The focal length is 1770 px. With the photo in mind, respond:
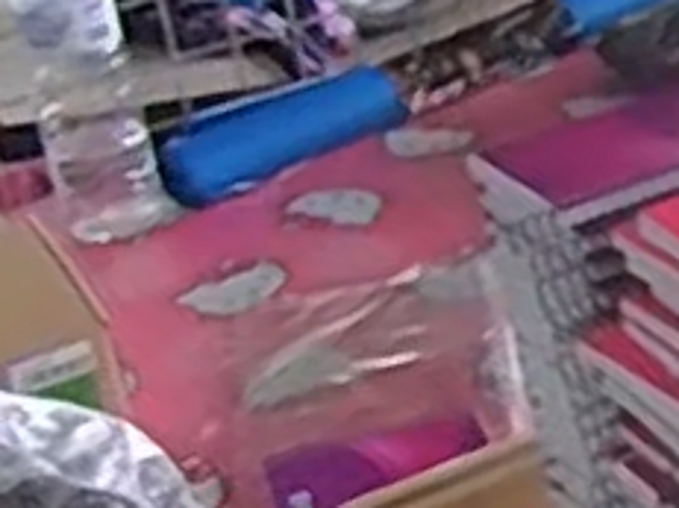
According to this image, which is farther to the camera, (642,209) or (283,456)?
(283,456)

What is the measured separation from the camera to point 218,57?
1.756 meters

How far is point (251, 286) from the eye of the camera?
1.295 m

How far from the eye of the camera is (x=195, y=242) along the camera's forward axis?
4.580ft

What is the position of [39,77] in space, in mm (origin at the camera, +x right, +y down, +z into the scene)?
(-222, -132, 1375)

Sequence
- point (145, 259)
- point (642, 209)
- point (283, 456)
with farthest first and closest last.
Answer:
point (145, 259), point (283, 456), point (642, 209)

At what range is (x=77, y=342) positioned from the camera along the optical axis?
1.107 meters

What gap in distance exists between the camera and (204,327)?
1.259 m

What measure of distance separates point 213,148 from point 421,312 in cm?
31.8

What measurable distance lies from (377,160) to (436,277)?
291 millimetres

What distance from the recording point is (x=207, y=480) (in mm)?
1075

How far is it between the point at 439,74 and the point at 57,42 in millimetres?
355

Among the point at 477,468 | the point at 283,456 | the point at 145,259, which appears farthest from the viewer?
the point at 145,259

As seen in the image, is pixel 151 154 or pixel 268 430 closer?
pixel 268 430

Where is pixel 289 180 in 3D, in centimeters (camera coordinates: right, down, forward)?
(-3.9, -5.9, 145.3)

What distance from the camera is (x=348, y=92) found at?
150.6 cm

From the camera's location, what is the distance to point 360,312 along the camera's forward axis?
1.222 meters

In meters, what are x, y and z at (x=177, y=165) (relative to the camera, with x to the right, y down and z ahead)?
(-0.124, -0.069, 1.416)

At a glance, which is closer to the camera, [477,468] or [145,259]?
[477,468]

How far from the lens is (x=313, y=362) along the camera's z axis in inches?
46.21

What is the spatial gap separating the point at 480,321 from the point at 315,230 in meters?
0.220

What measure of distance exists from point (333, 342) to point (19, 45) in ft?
1.146

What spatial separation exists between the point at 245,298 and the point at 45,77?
0.792 feet
